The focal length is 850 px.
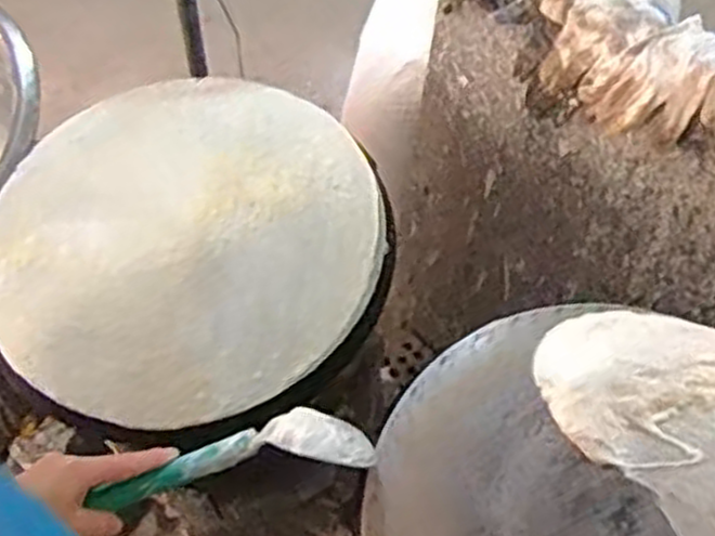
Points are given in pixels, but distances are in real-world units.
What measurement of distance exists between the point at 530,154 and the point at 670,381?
1.493 ft

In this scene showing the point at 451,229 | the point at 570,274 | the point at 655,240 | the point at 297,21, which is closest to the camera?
the point at 655,240

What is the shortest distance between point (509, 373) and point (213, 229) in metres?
0.306

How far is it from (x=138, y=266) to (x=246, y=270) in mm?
104

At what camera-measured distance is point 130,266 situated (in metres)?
0.792

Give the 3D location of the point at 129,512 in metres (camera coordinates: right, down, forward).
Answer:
(-0.409, 0.439, 1.514)

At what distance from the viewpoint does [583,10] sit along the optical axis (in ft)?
2.897

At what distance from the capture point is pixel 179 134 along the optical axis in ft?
2.831

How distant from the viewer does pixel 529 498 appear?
66.9cm

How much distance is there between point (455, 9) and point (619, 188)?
30.4cm

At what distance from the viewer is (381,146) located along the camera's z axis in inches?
54.73

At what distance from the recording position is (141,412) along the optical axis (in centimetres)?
72.5

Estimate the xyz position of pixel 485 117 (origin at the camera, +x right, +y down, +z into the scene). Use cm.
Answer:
(17.2, -20.1, 113.8)

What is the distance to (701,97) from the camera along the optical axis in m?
0.820

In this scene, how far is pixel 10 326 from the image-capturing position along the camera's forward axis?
2.516 feet

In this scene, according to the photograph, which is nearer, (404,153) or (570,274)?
(570,274)

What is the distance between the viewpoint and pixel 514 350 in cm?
73.7

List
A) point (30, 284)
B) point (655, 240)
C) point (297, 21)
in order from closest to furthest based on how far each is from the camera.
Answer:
point (30, 284) → point (655, 240) → point (297, 21)

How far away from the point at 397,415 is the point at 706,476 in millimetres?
248

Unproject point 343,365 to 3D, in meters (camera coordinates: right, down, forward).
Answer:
(-0.013, 0.090, 0.786)

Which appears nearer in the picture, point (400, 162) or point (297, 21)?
point (400, 162)

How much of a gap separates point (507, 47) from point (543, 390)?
486mm

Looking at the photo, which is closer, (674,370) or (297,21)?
(674,370)
